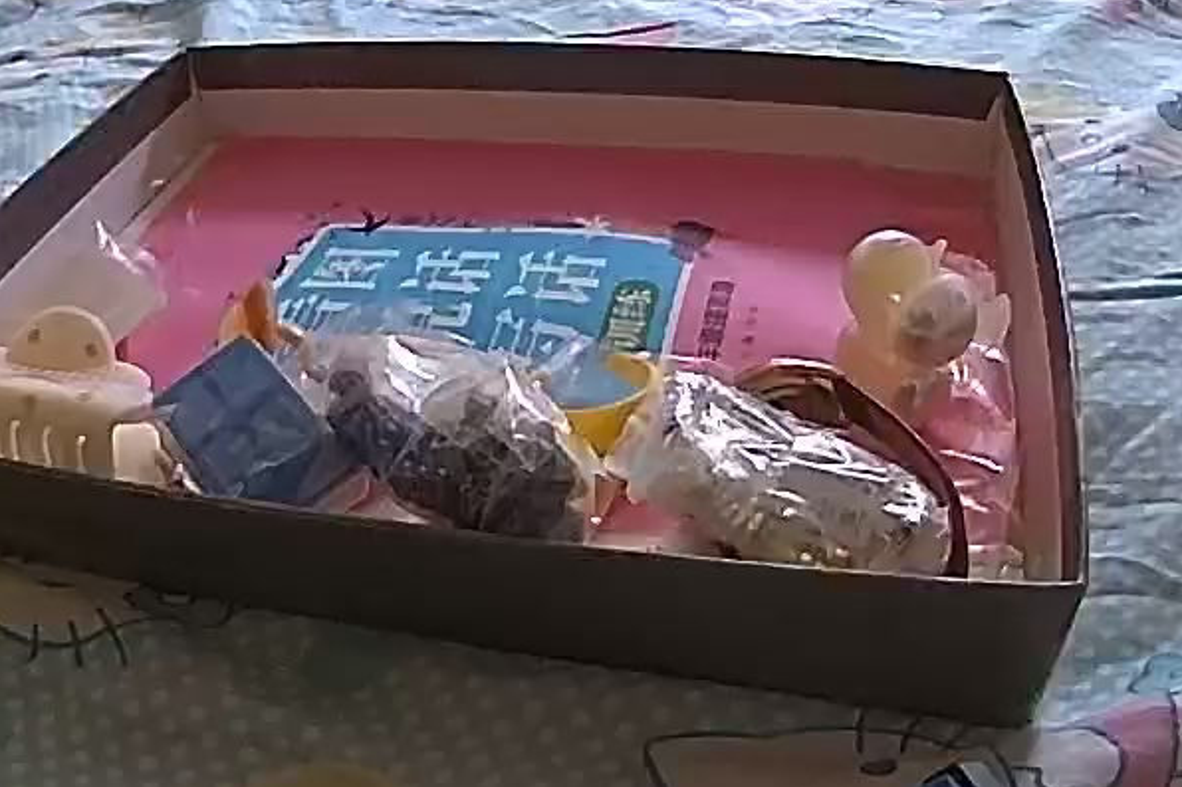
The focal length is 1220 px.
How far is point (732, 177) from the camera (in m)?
0.388
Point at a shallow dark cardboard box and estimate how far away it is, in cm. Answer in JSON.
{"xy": [427, 589], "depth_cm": 24.5}
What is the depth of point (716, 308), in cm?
33.0
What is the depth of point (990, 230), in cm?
34.6
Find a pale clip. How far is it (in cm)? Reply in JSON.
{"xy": [913, 316], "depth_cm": 26.1}
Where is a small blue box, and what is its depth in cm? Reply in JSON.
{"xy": [244, 413], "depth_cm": 26.9}
